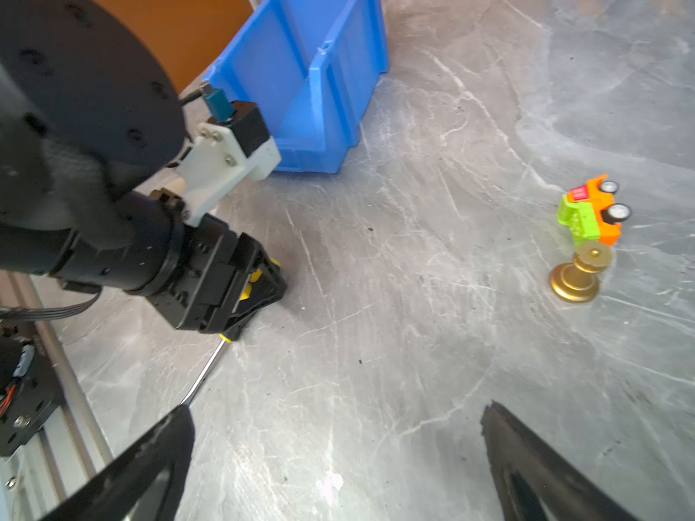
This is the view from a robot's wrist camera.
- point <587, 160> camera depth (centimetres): 26.6
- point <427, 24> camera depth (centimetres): 44.0
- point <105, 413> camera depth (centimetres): 29.0
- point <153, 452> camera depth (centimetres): 7.5
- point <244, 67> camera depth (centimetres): 35.0
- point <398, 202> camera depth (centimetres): 30.4
